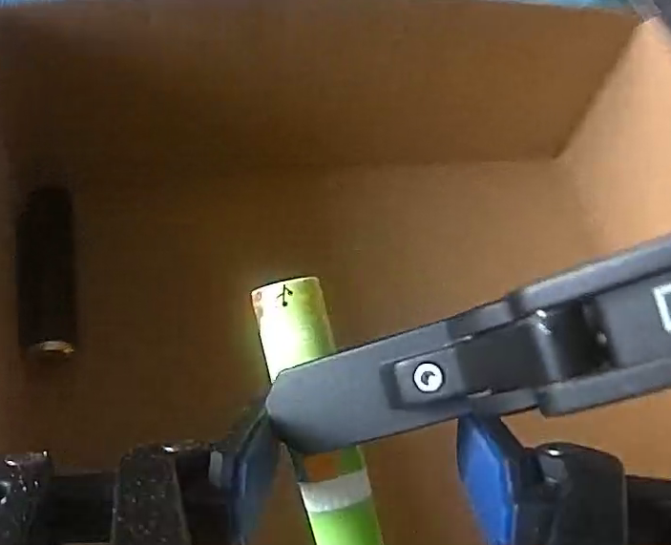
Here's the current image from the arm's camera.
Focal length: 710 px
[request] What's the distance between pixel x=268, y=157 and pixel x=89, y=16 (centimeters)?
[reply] 12.6
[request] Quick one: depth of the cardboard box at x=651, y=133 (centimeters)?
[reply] 33.9
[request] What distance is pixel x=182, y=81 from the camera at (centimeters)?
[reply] 30.1
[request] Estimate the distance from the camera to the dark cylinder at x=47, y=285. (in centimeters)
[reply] 28.6
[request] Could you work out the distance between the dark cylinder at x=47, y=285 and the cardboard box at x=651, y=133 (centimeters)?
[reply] 30.2
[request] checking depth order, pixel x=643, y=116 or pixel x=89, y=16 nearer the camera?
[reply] pixel x=89, y=16
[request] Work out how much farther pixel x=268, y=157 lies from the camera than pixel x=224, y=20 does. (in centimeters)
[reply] 7.6
